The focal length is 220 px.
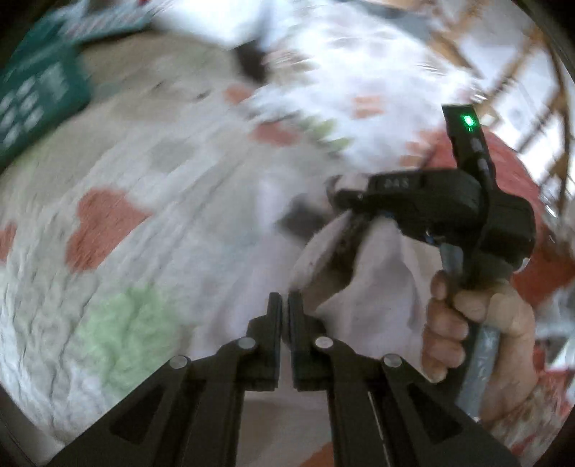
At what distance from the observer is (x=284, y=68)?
35.3 centimetres

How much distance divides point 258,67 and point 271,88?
154 millimetres

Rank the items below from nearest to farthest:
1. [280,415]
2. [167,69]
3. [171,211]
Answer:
[280,415] → [171,211] → [167,69]

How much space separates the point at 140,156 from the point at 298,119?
30.3 cm

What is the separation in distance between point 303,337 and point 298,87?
0.44 m

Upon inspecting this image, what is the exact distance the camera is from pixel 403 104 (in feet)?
1.13

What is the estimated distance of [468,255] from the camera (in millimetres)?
109

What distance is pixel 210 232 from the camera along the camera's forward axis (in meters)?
0.22

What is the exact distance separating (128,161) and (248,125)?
0.21 m

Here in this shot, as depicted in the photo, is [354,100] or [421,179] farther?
[354,100]

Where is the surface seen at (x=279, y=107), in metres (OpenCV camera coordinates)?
(-0.010, -0.257, 0.374)

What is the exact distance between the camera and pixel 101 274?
13.6 cm

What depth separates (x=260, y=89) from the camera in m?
0.40

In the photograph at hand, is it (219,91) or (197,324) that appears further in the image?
(219,91)

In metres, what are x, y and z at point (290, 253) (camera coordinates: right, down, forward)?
(0.006, 0.012, 0.210)

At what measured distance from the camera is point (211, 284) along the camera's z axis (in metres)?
0.19

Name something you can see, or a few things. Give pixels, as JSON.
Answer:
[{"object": "grey band", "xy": [381, 287]}]

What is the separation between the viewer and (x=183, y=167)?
23.6 cm
